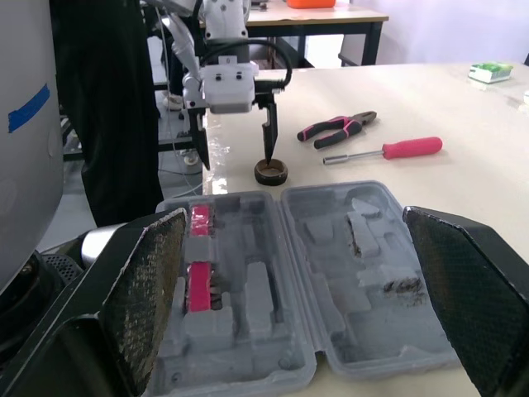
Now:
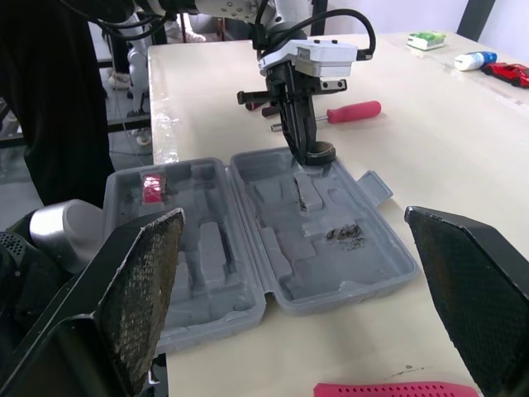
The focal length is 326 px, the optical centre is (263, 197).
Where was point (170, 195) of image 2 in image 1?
[218, 228]
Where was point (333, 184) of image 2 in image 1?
[390, 227]
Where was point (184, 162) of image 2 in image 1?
[234, 194]
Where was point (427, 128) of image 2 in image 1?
[496, 169]
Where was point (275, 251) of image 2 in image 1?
[327, 302]
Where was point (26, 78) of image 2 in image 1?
[91, 101]
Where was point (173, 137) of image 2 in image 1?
[223, 166]
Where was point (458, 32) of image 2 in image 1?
[525, 63]
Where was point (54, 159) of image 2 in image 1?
[107, 176]
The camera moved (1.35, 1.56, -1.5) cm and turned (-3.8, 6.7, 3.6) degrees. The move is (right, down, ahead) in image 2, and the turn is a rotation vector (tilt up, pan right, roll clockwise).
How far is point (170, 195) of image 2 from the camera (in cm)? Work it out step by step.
In image 1: (218, 228)
Lens distortion: small
With the camera's turn undone = (218, 228) rotated by (3.8, -6.7, -3.6) degrees = (180, 211)
Shift in y = 211 − 195 = 16 px
Pixels from centre = 211 − 197 = 14 px
Depth = (focal length × move down − pixels from centre × move ahead) ÷ shift = (326 × 1.56 − 14 × (-1.5)) ÷ 16 = (508.56 − (-21)) ÷ 16 = 529.56 ÷ 16 = 33.1 cm
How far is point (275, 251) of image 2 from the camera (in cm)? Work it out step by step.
In image 1: (327, 302)
Lens distortion: small
With the camera's turn undone = (327, 302) rotated by (3.8, -6.7, -3.6) degrees = (293, 274)
Shift in y = 274 − 251 = 23 px
Pixels from centre = 274 − 197 = 77 px
Depth = (focal length × move down − pixels from centre × move ahead) ÷ shift = (326 × 1.56 − 77 × (-1.5)) ÷ 23 = (508.56 − (-115.5)) ÷ 23 = 624.06 ÷ 23 = 27.1 cm
